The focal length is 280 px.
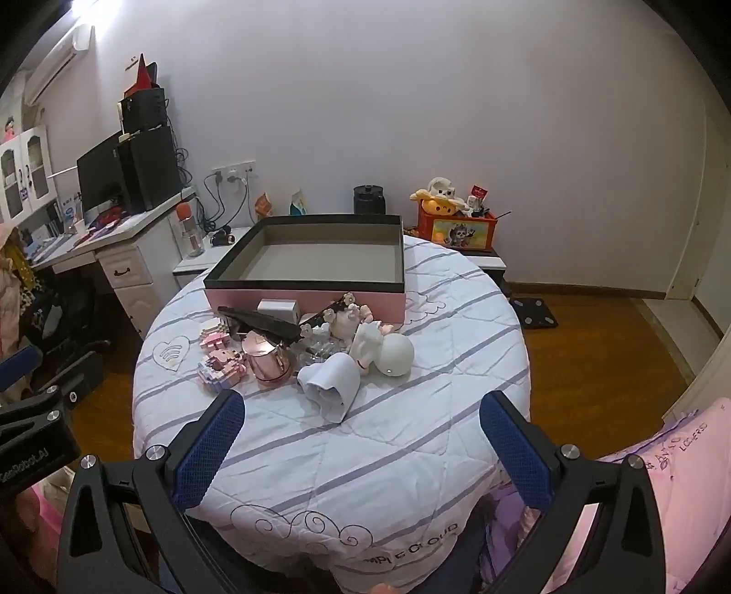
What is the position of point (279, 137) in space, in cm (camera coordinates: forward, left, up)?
(107.9, 37.3, 81.3)

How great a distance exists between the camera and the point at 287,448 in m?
0.233

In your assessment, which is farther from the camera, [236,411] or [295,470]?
[295,470]

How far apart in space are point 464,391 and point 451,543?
0.172 meters

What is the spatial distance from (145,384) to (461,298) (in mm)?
461

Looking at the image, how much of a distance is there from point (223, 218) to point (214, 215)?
56 millimetres

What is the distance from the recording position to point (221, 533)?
183 millimetres

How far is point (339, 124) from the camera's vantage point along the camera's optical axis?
105.0 centimetres

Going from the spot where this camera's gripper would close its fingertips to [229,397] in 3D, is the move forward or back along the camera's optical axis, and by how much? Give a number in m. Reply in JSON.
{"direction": "back", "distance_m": 0.034}

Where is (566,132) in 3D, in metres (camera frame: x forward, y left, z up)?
(0.939, -1.075, 0.943)

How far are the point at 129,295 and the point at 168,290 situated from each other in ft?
0.703

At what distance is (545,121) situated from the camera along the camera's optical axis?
0.930 meters

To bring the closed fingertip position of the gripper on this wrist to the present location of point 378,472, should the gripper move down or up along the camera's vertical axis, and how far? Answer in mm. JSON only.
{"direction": "down", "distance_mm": 100}

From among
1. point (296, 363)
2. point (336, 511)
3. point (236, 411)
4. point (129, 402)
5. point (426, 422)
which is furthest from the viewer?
point (129, 402)

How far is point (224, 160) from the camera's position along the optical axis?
1.127 m

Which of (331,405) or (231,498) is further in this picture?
(331,405)

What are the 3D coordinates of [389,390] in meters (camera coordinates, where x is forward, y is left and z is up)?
(0.282, -0.031, -0.080)

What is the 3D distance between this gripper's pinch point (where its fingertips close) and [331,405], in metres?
0.149

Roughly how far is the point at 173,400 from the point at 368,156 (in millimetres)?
1227

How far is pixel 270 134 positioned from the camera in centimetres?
106.6

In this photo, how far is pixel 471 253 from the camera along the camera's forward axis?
3.771 feet

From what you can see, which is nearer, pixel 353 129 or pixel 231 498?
pixel 231 498

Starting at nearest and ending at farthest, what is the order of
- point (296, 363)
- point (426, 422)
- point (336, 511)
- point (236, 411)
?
point (236, 411), point (336, 511), point (426, 422), point (296, 363)

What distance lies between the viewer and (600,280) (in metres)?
1.500

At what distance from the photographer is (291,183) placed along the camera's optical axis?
1226mm

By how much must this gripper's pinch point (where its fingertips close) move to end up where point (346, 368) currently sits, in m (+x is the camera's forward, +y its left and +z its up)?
(0.135, 0.014, -0.016)

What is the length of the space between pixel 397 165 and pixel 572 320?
1.360 metres
